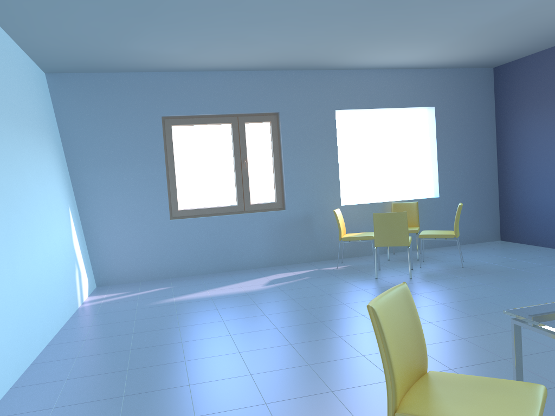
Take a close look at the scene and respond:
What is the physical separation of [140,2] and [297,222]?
11.2 feet

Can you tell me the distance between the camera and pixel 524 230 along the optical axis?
21.6 feet

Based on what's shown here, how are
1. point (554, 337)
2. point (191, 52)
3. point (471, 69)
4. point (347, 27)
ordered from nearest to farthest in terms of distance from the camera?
point (554, 337) < point (347, 27) < point (191, 52) < point (471, 69)

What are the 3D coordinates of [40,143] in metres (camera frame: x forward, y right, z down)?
(4.39, -2.17, -0.59)

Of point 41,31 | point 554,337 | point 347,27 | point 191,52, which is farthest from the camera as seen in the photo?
point 191,52

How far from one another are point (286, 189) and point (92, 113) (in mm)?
2501

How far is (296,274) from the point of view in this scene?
5.58 m

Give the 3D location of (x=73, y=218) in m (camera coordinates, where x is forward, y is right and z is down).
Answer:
(5.23, -2.21, 0.11)

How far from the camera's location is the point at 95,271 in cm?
567

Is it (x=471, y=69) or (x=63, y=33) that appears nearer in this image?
(x=63, y=33)

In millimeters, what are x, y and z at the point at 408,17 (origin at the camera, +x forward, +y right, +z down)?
(4346, 1183, -1727)

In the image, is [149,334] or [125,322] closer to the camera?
[149,334]

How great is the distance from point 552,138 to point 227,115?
160 inches

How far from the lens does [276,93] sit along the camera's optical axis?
6.13 metres

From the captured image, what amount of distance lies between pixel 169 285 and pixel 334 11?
337 cm

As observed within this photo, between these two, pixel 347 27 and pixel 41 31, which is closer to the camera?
pixel 41 31

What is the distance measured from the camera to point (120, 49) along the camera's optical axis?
15.5 feet

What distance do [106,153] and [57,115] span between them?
2.19 feet

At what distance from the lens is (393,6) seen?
404cm

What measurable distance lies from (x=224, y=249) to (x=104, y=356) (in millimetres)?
2866

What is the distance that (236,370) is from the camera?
2868mm

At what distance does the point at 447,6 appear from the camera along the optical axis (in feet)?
13.6

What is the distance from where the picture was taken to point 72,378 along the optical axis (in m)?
2.92
